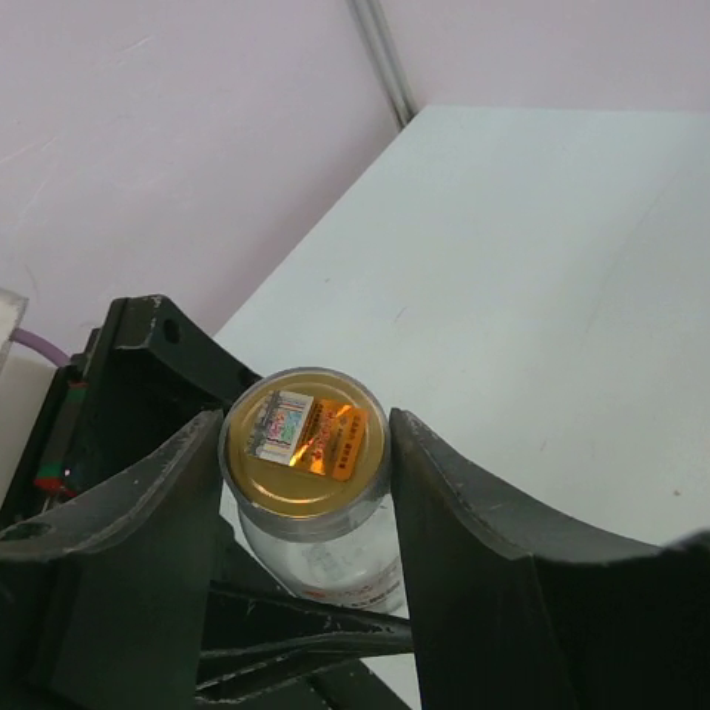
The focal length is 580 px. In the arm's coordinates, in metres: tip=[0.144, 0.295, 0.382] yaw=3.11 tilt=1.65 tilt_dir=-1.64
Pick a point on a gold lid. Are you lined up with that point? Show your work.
Gold lid: at (290, 491)
Where the gripper would land if it went straight down: (303, 424)
Gap right in the image ≈ 0.003 m
Gap up in the image ≈ -0.026 m
Image right, in the arm's axes = (cos(yaw), sin(yaw)) = (cos(3.11), sin(3.11)) = (-1.000, 0.032)
Image up, in the arm's axes = (-sin(yaw), cos(yaw)) = (-0.032, -1.000)
Move = gap right × image right + gap up × image up = 0.003 × (-1.000, 0.032) + (-0.026) × (-0.032, -1.000) = (-0.002, 0.026) m
Goal = tip + move = (0.144, 0.295) + (-0.002, 0.026) = (0.142, 0.321) m
Distance to move = √((-0.002)² + 0.026²) = 0.026 m
Lined up (within 0.02 m)? 0.026 ≥ 0.02, so no
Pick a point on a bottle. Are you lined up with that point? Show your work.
Bottle: at (306, 435)
Where the gripper would land if it went straight down: (303, 424)
Gap right in the image ≈ 0.007 m
Gap up in the image ≈ -0.013 m
Image right, in the arm's axes = (cos(yaw), sin(yaw)) = (cos(3.11), sin(3.11)) = (-1.000, 0.032)
Image up, in the arm's axes = (-sin(yaw), cos(yaw)) = (-0.032, -1.000)
Move = gap right × image right + gap up × image up = 0.007 × (-1.000, 0.032) + (-0.013) × (-0.032, -1.000) = (-0.007, 0.013) m
Goal = tip + move = (0.144, 0.295) + (-0.007, 0.013) = (0.137, 0.308) m
Distance to move = √((-0.007)² + 0.013²) = 0.015 m
Lined up (within 0.02 m)? 0.015 < 0.02, so yes
